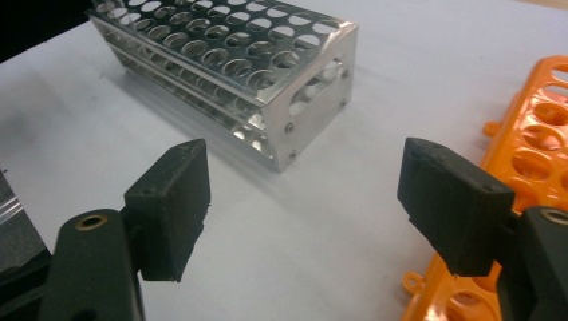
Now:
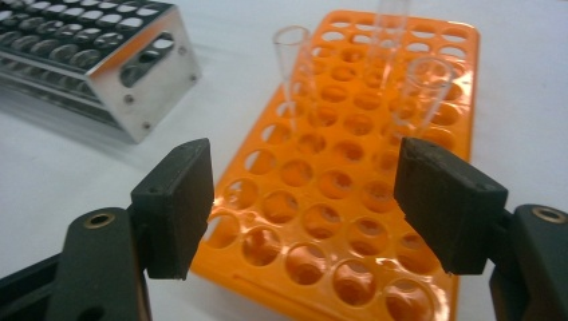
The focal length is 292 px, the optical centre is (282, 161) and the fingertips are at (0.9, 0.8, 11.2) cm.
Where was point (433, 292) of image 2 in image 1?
out of view
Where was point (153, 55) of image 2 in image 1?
[316, 77]
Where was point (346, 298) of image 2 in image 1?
out of view
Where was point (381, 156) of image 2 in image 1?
out of view
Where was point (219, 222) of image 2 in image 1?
out of view
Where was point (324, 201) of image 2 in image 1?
out of view
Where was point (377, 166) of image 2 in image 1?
out of view
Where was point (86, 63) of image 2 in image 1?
[258, 84]
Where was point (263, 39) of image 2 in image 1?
[432, 69]
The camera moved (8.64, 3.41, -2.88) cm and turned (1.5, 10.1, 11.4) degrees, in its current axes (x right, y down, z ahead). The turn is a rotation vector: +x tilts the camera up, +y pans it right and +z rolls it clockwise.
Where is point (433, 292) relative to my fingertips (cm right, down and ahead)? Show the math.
In image 1: out of view, so can't triangulate
Depth: about 11.7 cm
Right of the camera = (x - centre x) * depth / focal length = (433 - 282) * 11.7 / 292 = 6.1 cm
Down from the camera = (y - centre y) * depth / focal length = (292 - 161) * 11.7 / 292 = 5.2 cm
From the fingertips = (right, down, depth) - fingertips = (6.1, 5.2, 11.7) - (0.9, 0.8, 11.2) = (5.2, 4.4, 0.5) cm
Between the fingers? no
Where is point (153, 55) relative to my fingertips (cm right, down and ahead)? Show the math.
In image 1: (316, 77)
Lens distortion: small
Without the rotation = (316, 77) rotated by (-1.5, -10.1, -11.4) degrees = (248, 85)
Shift in x = 248 - 153 = 95 px
Pixels from centre = 248 - 282 = -34 px
Depth = (focal length * move right - pixels from centre * move ahead) / shift = (292 * 8.64 - (-34) * (-2.88)) / 95 = (2522.88 - 97.92) / 95 = 2424.96 / 95 = 25.5 cm
Right of the camera: about -11.4 cm
Down from the camera: about -9.4 cm
From the fingertips = (right, down, depth) - fingertips = (-11.4, -9.4, 25.5) - (0.9, 0.8, 11.2) = (-12.3, -10.2, 14.3) cm
Between the fingers? no
